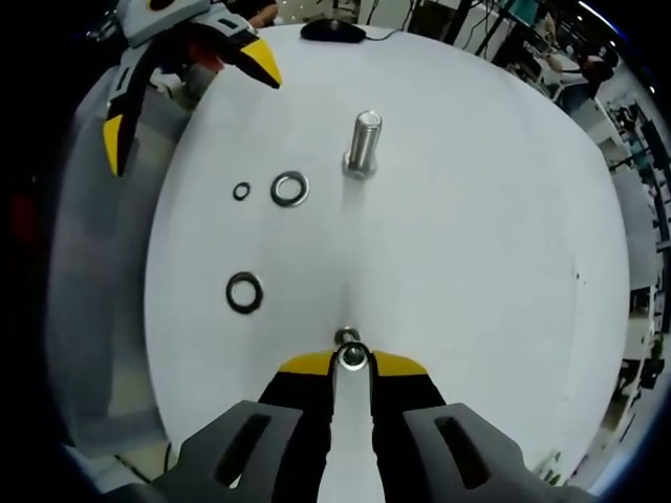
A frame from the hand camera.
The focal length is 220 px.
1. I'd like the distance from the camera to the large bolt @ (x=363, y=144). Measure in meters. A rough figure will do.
0.15 meters
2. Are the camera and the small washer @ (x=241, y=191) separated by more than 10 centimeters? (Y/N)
Y
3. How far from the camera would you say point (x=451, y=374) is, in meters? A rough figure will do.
0.17 meters
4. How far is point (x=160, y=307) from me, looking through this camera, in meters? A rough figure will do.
0.16 meters
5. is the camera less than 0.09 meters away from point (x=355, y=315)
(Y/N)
N
